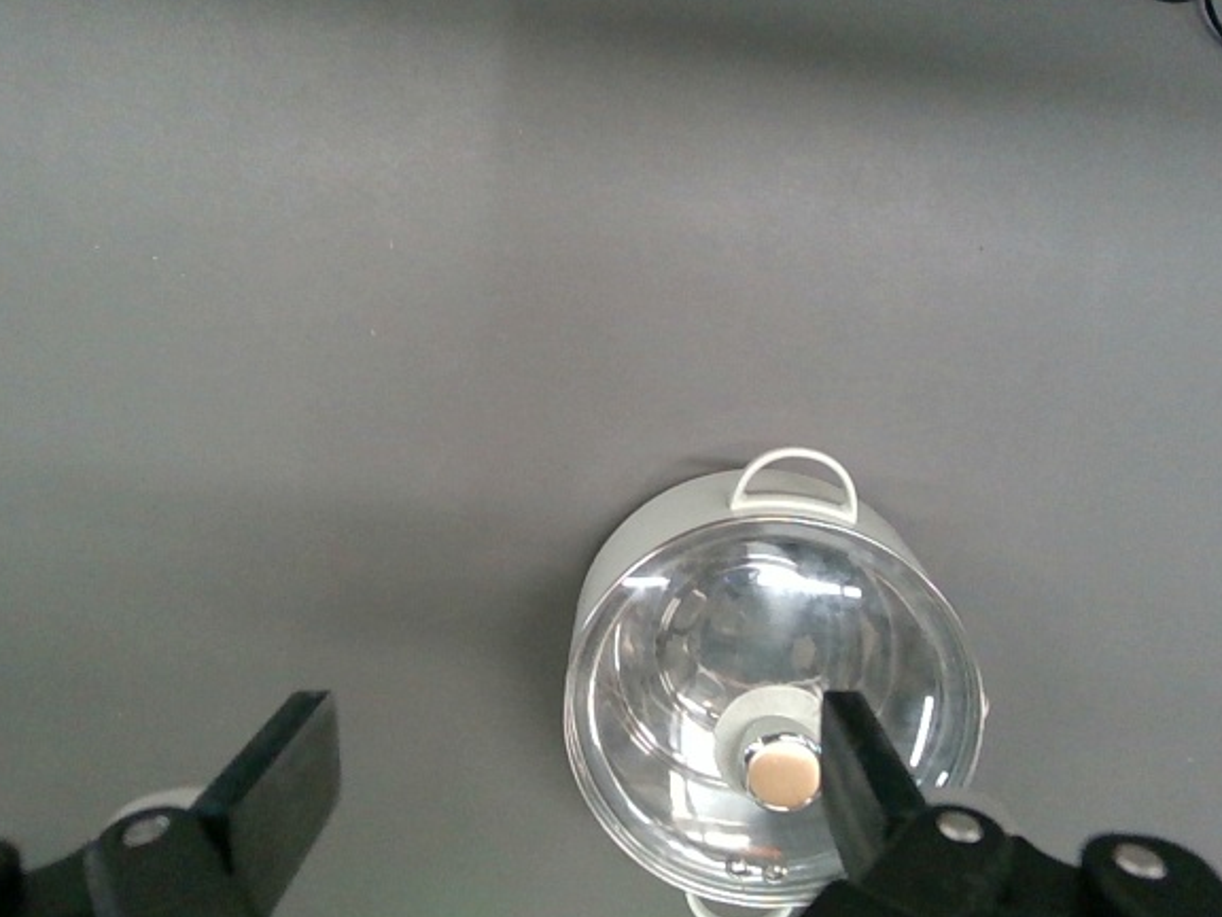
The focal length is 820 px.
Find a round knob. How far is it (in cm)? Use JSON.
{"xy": [781, 773], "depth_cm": 41.2}
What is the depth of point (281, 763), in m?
0.126
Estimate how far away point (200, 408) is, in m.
0.591
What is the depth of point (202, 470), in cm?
59.8
